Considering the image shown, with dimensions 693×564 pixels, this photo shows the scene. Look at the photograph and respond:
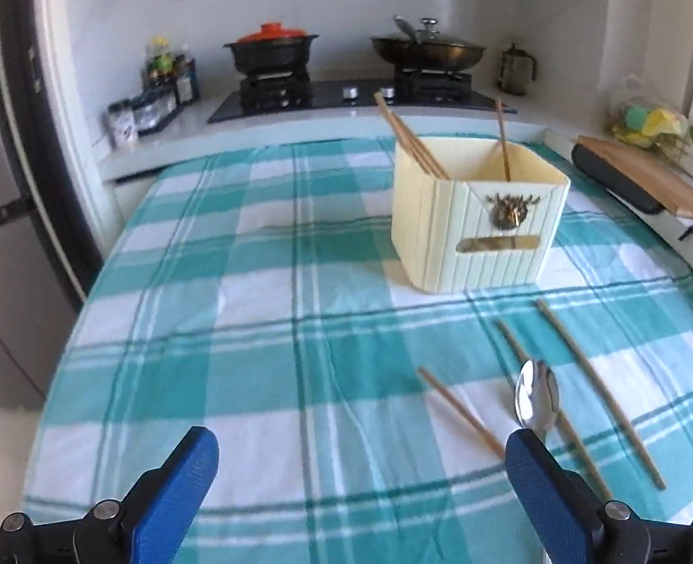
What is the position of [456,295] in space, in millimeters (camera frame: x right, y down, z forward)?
(112, 13, 369)

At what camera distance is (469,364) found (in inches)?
11.77

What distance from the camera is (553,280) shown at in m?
0.388

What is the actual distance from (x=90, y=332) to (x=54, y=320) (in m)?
0.698

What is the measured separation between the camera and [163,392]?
284 mm

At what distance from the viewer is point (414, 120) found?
73.5 cm

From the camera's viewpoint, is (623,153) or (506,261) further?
(623,153)

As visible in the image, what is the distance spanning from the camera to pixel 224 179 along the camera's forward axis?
2.030ft

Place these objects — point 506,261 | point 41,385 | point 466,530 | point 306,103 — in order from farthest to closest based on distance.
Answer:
point 41,385, point 306,103, point 506,261, point 466,530

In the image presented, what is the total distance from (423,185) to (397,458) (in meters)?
0.223

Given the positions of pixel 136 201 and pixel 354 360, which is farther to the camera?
pixel 136 201

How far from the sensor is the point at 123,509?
0.063m

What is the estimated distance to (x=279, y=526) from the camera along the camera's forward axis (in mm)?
199

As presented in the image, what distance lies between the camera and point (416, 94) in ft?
2.925

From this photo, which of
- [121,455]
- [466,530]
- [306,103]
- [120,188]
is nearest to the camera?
[466,530]

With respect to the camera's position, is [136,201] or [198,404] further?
[136,201]

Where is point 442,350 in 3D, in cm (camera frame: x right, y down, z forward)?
(8.3, 5.8, 31.3)

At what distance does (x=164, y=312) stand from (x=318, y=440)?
22.0 cm

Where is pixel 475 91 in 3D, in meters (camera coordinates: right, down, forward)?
(0.388, -0.605, 1.009)

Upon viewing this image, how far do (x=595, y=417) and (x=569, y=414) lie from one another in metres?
0.027

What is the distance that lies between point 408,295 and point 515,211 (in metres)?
0.134

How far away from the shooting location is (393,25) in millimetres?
1050

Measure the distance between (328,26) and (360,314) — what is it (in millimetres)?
1122
